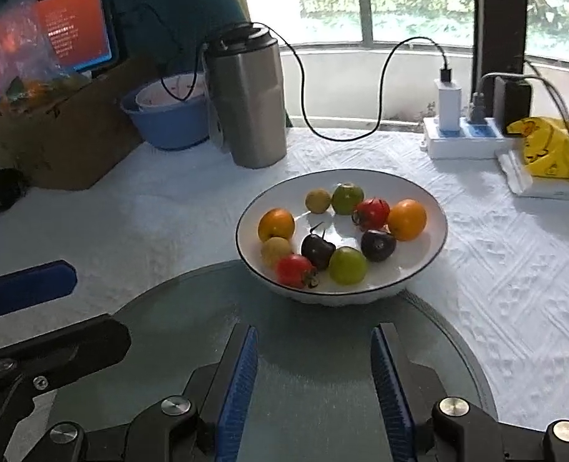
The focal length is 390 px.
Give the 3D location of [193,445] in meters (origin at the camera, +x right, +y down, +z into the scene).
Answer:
(-0.020, 0.045, 0.071)

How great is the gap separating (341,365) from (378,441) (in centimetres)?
6.1

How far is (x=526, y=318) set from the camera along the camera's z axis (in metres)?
0.242

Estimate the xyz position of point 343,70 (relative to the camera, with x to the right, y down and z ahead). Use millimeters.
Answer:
(297, -839, 1874)

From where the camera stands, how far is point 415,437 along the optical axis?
2.71 inches

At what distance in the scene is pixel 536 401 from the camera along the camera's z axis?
19.0cm

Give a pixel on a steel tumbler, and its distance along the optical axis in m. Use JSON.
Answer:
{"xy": [250, 99], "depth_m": 0.420}

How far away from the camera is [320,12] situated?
5.879ft

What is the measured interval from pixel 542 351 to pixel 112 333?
0.263 meters

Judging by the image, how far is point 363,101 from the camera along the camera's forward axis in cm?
191.8

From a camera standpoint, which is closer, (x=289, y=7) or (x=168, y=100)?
(x=168, y=100)

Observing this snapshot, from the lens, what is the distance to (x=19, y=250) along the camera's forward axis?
412 mm

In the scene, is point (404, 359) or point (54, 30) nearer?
point (404, 359)

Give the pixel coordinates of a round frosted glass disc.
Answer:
(319, 374)

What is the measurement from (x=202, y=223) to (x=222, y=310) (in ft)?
0.422

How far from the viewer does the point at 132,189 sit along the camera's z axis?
48.1cm

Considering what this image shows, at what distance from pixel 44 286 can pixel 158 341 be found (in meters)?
0.131

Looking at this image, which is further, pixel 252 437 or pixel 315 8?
pixel 315 8

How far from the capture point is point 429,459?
6.4 centimetres
